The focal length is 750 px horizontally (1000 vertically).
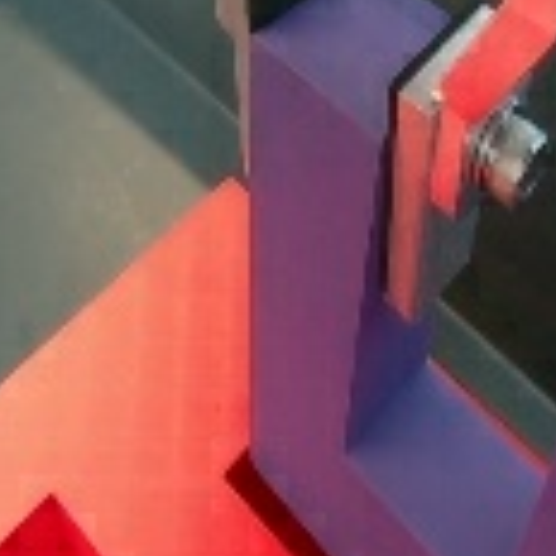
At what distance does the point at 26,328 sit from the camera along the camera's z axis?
0.295 meters

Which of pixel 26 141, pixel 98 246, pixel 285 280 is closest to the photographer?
pixel 285 280

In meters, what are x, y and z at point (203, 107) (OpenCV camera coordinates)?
(-0.035, -0.060, 0.362)

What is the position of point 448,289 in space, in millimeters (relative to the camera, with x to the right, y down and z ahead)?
(68, 4, 297)

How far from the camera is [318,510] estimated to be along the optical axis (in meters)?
0.187

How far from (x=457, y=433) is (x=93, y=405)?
0.337ft

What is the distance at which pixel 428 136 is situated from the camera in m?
0.115

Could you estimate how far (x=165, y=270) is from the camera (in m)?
0.240

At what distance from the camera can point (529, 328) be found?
0.911ft

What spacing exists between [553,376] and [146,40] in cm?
23.5

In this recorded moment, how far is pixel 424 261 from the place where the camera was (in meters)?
0.134

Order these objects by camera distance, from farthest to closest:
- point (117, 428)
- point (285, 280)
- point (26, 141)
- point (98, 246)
point (26, 141)
point (98, 246)
point (117, 428)
point (285, 280)

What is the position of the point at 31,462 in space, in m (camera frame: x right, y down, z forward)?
(-0.067, 0.038, 0.204)

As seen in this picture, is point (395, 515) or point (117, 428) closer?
point (395, 515)

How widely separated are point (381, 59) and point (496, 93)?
2.7cm

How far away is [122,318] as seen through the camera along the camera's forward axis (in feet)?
0.755

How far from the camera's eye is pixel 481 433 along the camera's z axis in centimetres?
17.7

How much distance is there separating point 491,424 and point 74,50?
0.898 feet

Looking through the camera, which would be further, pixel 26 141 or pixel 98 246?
pixel 26 141

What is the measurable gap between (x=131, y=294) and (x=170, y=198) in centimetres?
10.1

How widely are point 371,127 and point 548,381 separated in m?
0.183

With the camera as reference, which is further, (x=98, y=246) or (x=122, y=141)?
(x=122, y=141)

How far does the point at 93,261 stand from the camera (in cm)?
31.3
